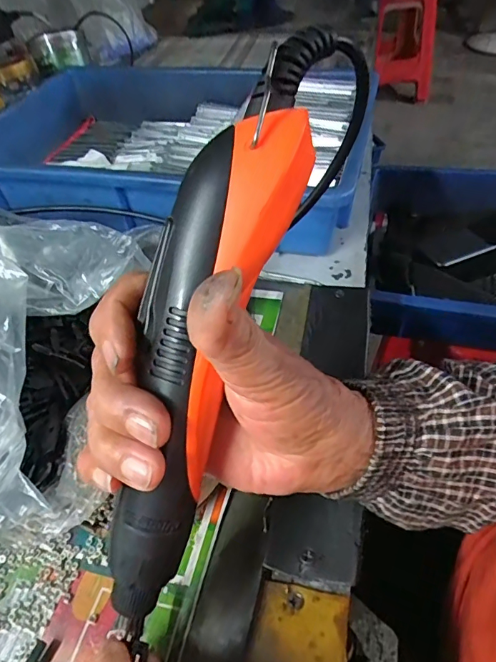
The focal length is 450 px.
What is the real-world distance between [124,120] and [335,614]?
0.679 meters

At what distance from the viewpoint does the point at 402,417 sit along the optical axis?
0.209 metres

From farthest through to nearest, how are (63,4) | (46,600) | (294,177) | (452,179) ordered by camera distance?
(63,4) → (452,179) → (46,600) → (294,177)

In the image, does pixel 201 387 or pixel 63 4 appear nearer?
pixel 201 387

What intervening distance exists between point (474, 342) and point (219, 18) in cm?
91.9

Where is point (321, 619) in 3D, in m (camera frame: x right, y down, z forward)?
(0.037, 0.146, 0.226)

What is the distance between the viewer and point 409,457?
0.692 feet

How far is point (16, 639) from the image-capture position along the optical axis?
0.230 metres

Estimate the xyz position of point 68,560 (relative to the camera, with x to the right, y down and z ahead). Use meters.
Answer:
(-0.102, 0.131, 0.254)

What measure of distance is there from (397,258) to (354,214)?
0.420 feet

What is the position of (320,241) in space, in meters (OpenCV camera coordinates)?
(0.067, -0.083, 0.412)

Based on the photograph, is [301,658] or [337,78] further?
[337,78]

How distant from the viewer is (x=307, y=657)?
216 mm

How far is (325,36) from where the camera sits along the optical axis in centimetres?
103.1

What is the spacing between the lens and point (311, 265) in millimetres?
419

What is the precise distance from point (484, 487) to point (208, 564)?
0.152 metres

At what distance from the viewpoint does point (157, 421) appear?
15.4cm

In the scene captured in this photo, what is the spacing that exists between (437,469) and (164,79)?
2.079 feet

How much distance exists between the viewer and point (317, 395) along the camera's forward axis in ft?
0.578

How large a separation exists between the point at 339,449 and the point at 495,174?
0.570 m

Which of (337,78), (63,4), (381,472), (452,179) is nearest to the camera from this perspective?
(381,472)

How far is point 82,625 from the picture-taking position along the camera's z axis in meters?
0.233

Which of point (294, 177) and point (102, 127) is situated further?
point (102, 127)
